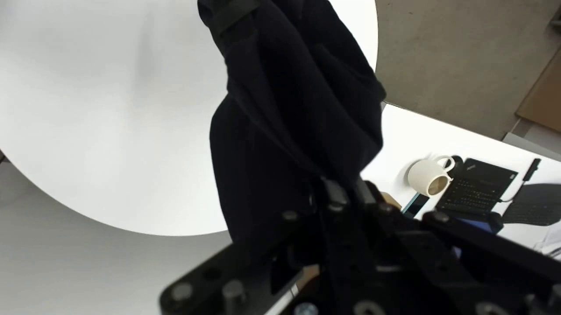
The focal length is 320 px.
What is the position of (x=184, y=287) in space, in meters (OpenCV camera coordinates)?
(-0.026, 0.035, 0.087)

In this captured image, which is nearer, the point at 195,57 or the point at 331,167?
the point at 331,167

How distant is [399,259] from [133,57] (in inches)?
27.16

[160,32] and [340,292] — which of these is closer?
[340,292]

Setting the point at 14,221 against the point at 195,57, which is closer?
the point at 195,57

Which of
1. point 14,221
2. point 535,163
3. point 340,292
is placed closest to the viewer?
point 340,292

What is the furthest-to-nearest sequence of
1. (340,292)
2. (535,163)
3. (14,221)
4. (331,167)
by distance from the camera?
(535,163), (14,221), (331,167), (340,292)

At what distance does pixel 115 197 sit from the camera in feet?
2.579

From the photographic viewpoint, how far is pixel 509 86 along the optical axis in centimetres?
217.0

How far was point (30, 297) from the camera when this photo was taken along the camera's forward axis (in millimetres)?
786

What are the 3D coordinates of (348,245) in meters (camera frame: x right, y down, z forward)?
(0.020, 0.027, 0.099)

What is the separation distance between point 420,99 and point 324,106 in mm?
2037

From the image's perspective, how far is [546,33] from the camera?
2.065 meters

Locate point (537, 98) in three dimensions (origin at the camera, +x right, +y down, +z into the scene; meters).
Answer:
(1.756, -0.416, 2.204)

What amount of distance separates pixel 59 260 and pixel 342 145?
0.987m

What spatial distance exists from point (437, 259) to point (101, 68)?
2.354 ft

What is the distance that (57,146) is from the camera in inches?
27.13

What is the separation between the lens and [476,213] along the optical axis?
4.368 ft

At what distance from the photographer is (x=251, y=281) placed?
96 mm

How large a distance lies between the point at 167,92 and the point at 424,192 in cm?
82.7

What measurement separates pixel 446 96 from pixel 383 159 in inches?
50.52

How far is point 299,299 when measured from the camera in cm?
8.9

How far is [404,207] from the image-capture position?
1.187 metres
